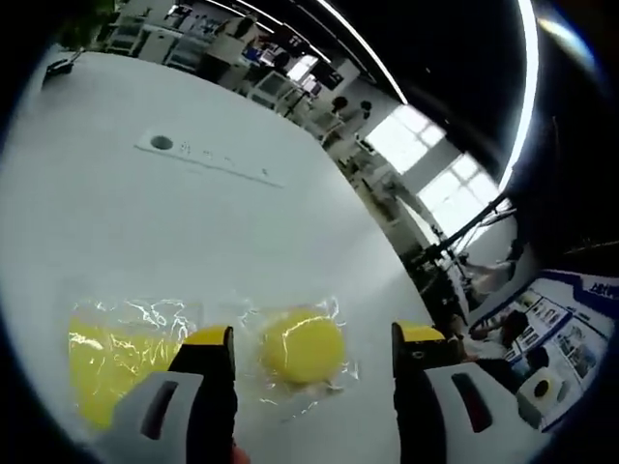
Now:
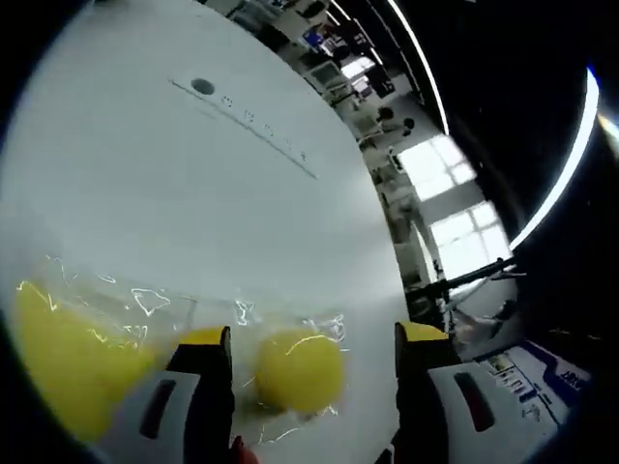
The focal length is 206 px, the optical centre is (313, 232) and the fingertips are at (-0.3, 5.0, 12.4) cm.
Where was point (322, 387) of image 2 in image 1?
[324, 362]
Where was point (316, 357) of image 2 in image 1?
[315, 336]
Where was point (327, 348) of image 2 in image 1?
[324, 328]
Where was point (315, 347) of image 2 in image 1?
[313, 328]
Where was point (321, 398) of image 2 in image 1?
[325, 373]
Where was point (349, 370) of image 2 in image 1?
[348, 342]
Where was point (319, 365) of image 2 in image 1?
[319, 344]
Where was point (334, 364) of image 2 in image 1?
[333, 341]
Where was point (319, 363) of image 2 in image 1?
[318, 342]
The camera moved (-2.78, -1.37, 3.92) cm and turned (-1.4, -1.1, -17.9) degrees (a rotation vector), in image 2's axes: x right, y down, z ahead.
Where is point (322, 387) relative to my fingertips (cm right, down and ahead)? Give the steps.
Match in image 1: (324, 362)
Lens distortion: too large to triangulate
Depth ~ 13.6 cm
Right of the camera ~ 0.8 cm
Down from the camera ~ 13.0 cm
Offset = (right, down, depth) - fingertips = (0.8, 13.0, 13.6) - (-0.3, 5.0, 12.4) = (1.1, 8.0, 1.2) cm
Between the fingers? no
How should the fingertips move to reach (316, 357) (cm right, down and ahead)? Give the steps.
Match in image 1: (315, 336)
Lens distortion: too large to triangulate
Depth ~ 14.4 cm
Right of the camera ~ 0.3 cm
Down from the camera ~ 10.1 cm
Offset = (right, down, depth) - fingertips = (0.3, 10.1, 14.4) - (-0.3, 5.0, 12.4) = (0.6, 5.1, 2.0) cm
Between the fingers? no
